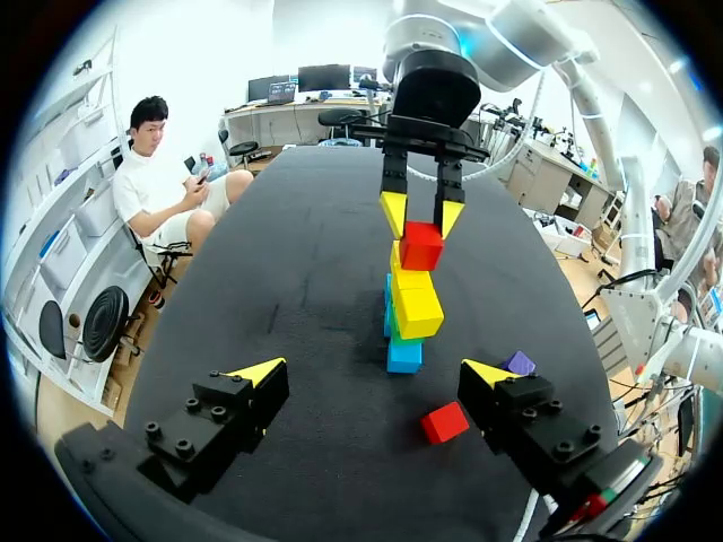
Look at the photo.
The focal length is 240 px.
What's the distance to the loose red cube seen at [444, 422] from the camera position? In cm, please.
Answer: 17.3 cm, roughly.
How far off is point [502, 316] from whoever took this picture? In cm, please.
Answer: The camera is 29.0 cm from point [502, 316].
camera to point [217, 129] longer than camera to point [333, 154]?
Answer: yes
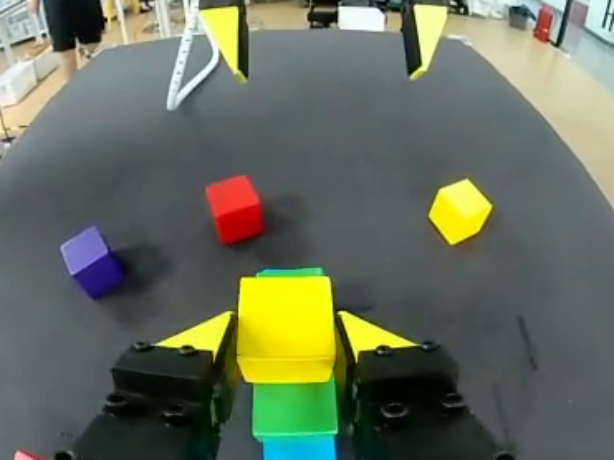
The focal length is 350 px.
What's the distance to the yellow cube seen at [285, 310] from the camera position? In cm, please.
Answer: 10.4 cm, roughly.
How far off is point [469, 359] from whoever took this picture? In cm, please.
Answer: The camera is 18.2 cm from point [469, 359].
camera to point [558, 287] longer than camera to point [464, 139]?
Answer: no
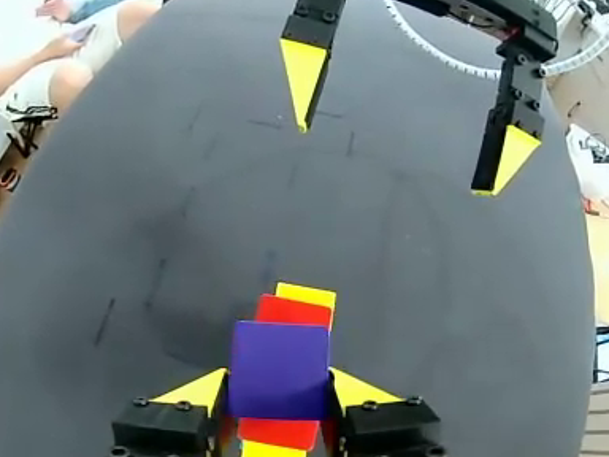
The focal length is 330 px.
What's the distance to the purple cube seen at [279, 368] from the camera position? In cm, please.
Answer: 9.7 cm, roughly.
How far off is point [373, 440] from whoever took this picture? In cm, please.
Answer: The camera is 6.2 cm from point [373, 440].
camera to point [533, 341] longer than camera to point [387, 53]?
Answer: no
